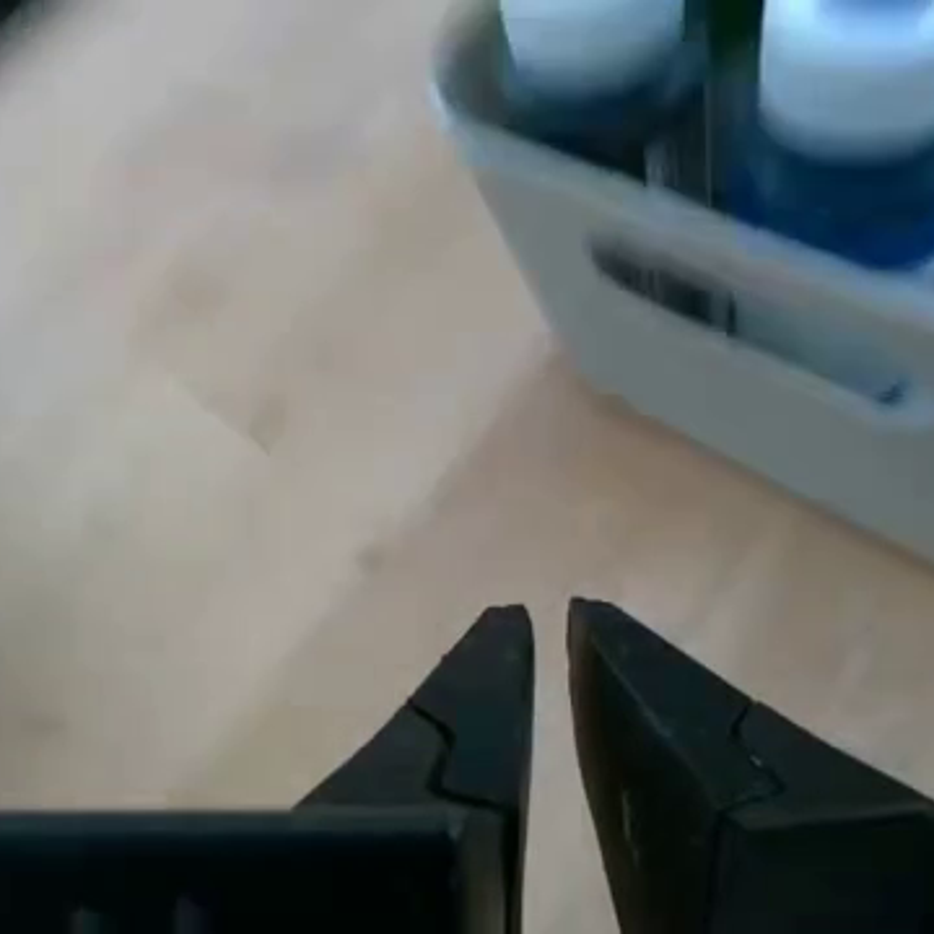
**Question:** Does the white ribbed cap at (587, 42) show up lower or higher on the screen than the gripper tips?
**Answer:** In the 2D image, the white ribbed cap at (587, 42) appears higher than the gripper tips.

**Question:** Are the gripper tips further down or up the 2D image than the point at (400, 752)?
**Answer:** In the 2D image, the gripper tips appear further up.

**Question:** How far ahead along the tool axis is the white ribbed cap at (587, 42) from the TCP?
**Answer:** 4.7cm ahead.

